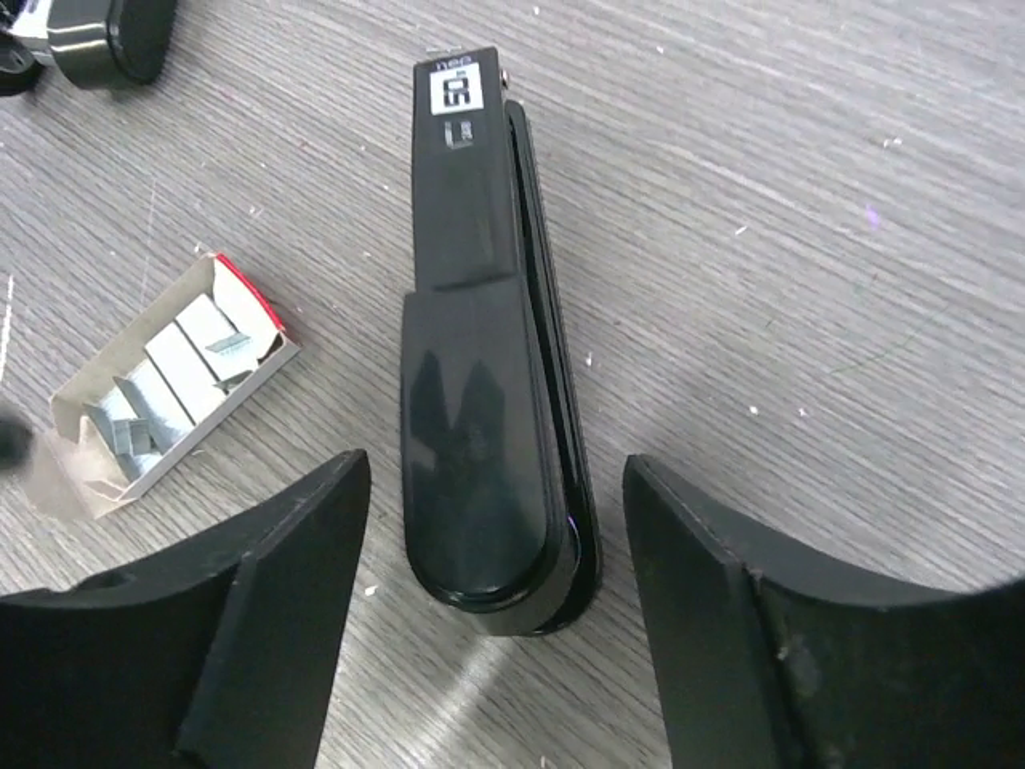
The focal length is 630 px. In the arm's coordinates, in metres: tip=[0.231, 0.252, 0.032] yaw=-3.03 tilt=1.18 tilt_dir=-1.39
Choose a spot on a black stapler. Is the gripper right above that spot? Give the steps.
Black stapler: at (503, 545)
Where the gripper would land: (494, 467)
Offset right in the image ≈ 0.011 m
Offset up in the image ≈ -0.020 m
Image right, in the arm's axes = (cos(yaw), sin(yaw)) = (cos(-3.03), sin(-3.03)) = (-0.994, -0.111)
Image up, in the arm's axes = (-sin(yaw), cos(yaw)) = (0.111, -0.994)
Move = offset right × image right + offset up × image up = 0.011 × (-0.994, -0.111) + (-0.020) × (0.111, -0.994) = (-0.013, 0.019) m
Target = tip + move = (0.231, 0.252) + (-0.013, 0.019) = (0.218, 0.271) m
Distance to move = √((-0.013)² + 0.019²) = 0.023 m
Lined up (within 0.02 m)? 0.023 ≥ 0.02, so no
